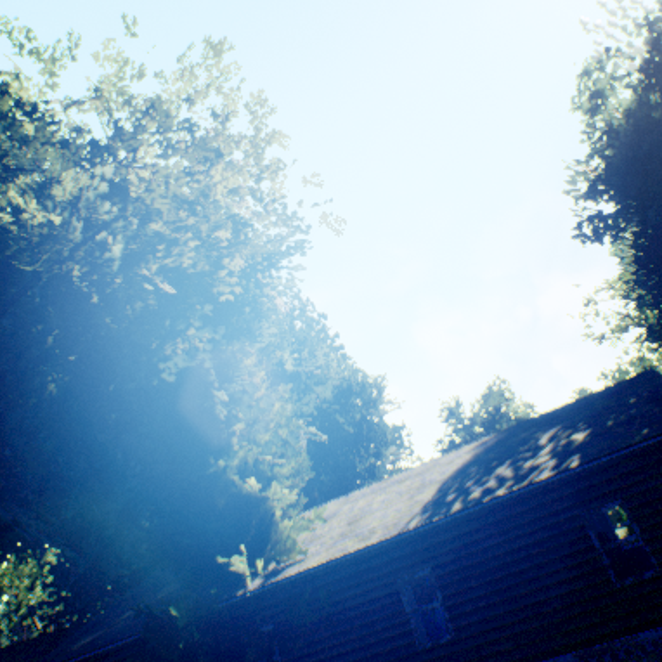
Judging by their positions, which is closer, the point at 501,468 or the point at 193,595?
the point at 501,468

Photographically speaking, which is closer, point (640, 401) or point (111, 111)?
point (640, 401)

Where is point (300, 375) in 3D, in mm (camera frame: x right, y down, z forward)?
(-1683, 2286, 31179)

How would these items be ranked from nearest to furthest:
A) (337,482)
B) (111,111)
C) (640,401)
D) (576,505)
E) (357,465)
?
(576,505), (640,401), (111,111), (357,465), (337,482)

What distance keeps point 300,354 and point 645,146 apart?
2050 cm

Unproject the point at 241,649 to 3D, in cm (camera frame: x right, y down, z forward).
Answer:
(-250, 876, 1682)

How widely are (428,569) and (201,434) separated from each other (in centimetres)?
754

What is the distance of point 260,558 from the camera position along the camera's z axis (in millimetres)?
17574

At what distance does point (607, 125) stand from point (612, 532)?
2233 centimetres

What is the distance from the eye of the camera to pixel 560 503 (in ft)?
46.5

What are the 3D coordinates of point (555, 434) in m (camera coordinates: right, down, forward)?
(6.38, 2.84, 16.29)

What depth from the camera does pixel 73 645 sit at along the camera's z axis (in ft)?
63.8

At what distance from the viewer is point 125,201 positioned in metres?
12.7

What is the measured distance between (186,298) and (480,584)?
10257mm

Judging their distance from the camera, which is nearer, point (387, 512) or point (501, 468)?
point (501, 468)

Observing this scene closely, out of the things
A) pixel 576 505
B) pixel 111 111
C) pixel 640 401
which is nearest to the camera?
pixel 576 505

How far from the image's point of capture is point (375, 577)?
623 inches

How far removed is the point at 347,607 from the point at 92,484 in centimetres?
816

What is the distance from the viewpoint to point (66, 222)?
38.2 ft

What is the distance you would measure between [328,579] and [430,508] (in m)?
3.71

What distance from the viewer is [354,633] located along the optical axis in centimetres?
1575

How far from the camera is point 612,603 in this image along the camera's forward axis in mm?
13303

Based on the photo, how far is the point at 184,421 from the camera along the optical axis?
17665 mm
